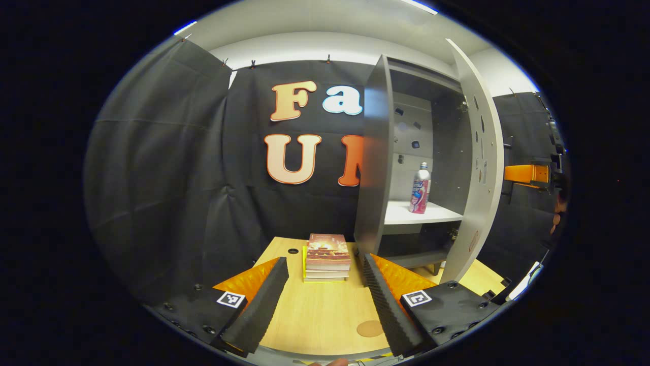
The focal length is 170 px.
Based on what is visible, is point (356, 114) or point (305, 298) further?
point (356, 114)

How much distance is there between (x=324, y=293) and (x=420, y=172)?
0.624m

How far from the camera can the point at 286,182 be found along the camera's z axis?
94.2 centimetres

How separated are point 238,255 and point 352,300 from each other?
0.819m

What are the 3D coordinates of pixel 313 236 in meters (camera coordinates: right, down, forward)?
(-0.075, 0.284, 0.785)

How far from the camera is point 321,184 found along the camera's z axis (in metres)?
0.941

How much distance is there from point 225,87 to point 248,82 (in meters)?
0.168

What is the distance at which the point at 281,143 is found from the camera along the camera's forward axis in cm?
90.5

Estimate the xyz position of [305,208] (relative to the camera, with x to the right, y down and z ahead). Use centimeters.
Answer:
(-13.5, 15.4, 96.7)

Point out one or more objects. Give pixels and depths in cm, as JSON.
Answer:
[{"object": "pink printed wrap", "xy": [420, 188], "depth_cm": 51.8}]

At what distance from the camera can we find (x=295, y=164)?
3.041 feet

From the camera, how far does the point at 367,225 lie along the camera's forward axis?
0.575 meters

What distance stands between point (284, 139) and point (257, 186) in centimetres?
36.5

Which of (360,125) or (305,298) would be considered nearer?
(305,298)

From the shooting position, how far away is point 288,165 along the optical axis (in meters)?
0.928

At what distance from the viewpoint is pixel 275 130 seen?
0.900 meters

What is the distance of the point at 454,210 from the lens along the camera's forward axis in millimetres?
530
